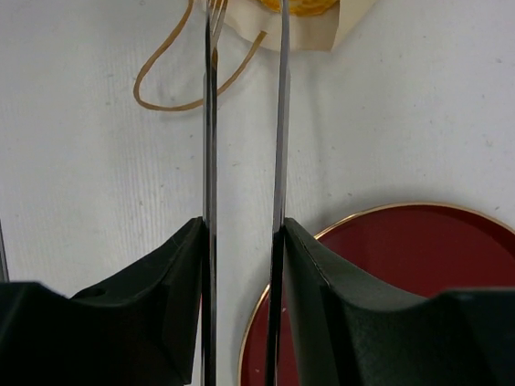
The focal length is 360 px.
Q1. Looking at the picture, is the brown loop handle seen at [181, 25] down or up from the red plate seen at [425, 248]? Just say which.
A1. up

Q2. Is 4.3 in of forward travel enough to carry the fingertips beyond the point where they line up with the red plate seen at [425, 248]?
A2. Yes

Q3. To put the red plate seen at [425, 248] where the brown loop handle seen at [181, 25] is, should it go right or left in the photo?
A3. left

